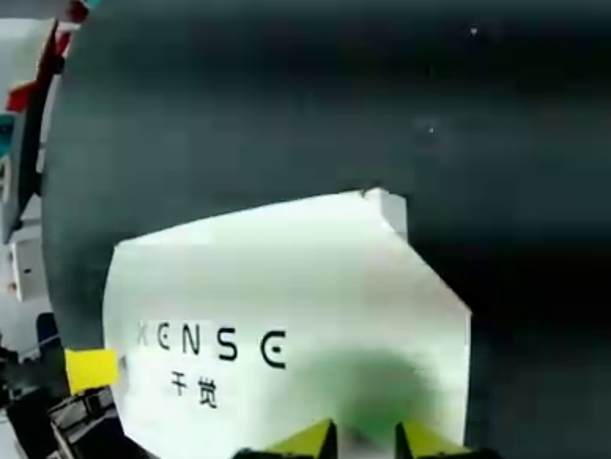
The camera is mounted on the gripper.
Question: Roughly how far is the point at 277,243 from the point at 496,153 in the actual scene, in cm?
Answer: 10.0 cm

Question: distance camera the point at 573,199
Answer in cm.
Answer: 10.4 cm

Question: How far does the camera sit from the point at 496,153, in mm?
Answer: 123 mm

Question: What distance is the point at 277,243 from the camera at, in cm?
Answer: 12.9 cm

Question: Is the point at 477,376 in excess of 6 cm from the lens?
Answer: Yes

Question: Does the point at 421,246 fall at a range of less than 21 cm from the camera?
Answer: Yes

